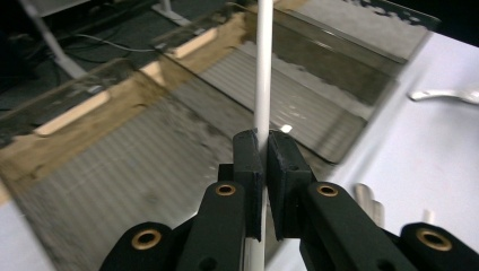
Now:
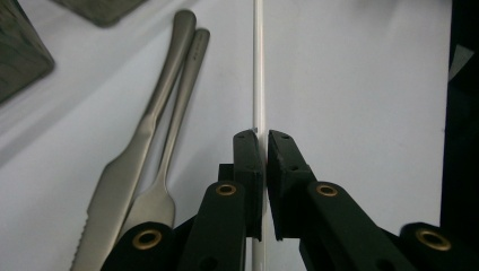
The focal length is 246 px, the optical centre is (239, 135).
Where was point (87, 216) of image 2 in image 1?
out of view
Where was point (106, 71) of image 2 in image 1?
hidden
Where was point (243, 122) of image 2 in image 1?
out of view
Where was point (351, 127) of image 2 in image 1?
out of view
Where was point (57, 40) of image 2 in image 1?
hidden
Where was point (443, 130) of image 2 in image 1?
out of view
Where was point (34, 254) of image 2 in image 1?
out of view
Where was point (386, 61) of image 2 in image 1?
out of view
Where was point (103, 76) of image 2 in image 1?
hidden
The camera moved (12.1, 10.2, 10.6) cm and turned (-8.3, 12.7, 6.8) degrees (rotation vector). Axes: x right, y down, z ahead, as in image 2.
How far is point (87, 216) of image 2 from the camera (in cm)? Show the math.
In image 1: out of view, so can't triangulate
Depth ≈ 12.1 cm
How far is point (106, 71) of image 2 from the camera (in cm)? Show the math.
In image 1: hidden, so can't triangulate
Depth ≈ 16.7 cm
